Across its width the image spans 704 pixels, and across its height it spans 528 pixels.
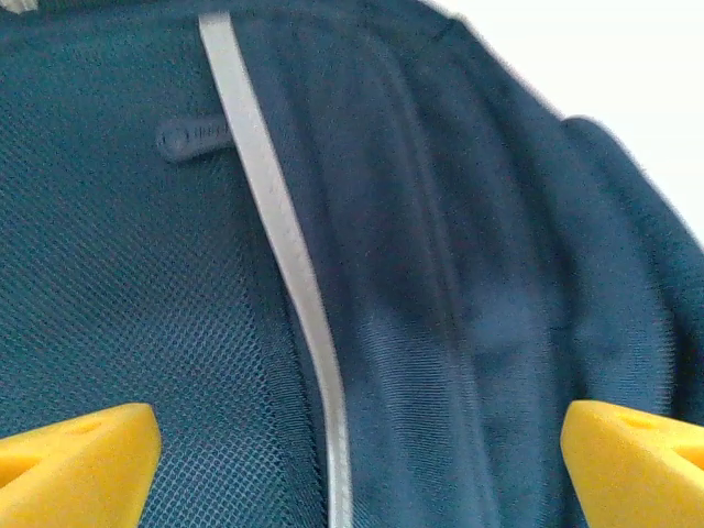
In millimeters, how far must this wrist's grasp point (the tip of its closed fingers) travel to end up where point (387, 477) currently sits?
44

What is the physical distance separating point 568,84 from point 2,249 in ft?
0.726

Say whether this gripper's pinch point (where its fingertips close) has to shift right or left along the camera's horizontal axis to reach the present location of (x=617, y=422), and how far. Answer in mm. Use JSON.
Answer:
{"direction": "right", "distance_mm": 47}

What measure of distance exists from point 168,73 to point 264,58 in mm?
31

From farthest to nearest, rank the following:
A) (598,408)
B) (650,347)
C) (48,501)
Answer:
(650,347) → (598,408) → (48,501)

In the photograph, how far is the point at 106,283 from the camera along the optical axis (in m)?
0.123

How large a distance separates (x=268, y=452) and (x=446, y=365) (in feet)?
0.184

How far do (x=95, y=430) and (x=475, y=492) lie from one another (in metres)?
0.101

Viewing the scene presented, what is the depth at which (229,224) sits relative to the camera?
0.127 meters

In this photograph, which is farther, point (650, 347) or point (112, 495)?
point (650, 347)

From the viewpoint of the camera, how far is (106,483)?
0.077 m

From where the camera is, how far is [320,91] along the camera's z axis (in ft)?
0.430

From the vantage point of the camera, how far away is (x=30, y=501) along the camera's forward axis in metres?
0.060

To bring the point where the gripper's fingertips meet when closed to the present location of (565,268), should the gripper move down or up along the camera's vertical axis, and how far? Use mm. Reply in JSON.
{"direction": "up", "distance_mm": 33}

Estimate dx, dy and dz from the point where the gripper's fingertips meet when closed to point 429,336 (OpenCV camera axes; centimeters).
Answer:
(2.1, -1.4, 3.2)

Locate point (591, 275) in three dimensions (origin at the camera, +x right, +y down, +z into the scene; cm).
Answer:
(7.2, 0.4, 13.0)

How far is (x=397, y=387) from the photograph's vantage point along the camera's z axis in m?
0.127

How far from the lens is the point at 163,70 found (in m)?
0.132

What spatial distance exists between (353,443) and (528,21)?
0.191 meters

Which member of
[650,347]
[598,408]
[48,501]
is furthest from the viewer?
[650,347]

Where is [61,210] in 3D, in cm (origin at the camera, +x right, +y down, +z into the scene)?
(-8.5, -1.5, 12.4)

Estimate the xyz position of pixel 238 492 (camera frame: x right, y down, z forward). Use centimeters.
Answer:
(-3.2, 6.4, 12.0)

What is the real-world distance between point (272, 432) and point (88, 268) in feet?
0.231

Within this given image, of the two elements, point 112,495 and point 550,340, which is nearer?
point 112,495

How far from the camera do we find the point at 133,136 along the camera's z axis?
129 mm

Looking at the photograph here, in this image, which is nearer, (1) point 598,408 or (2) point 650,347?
(1) point 598,408

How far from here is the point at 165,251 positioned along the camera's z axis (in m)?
0.125
